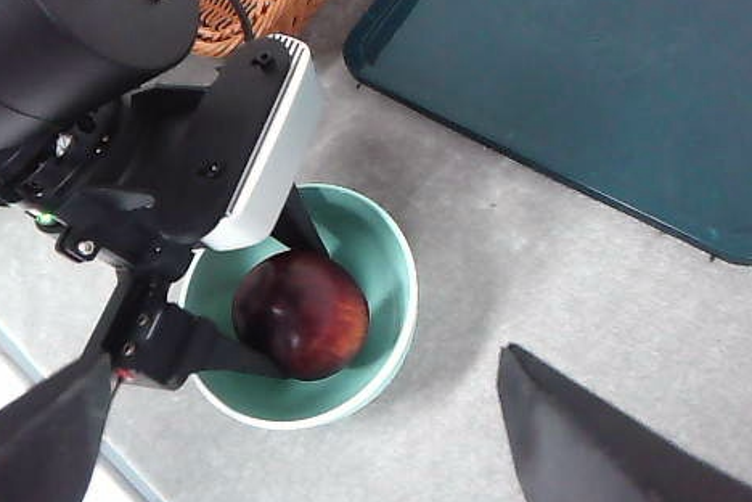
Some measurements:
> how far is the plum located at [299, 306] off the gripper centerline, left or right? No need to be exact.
2 mm left.
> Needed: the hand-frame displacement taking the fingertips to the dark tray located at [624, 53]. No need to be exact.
172 mm right, then 1 mm up, then 289 mm forward.
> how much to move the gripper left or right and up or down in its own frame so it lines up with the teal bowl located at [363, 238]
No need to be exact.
28 mm right, then 68 mm down.
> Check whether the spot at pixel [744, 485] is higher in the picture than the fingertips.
No.
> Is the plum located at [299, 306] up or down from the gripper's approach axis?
Down.
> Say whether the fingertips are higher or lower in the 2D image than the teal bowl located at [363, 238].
Lower.
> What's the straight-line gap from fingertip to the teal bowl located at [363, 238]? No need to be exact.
About 216 mm.
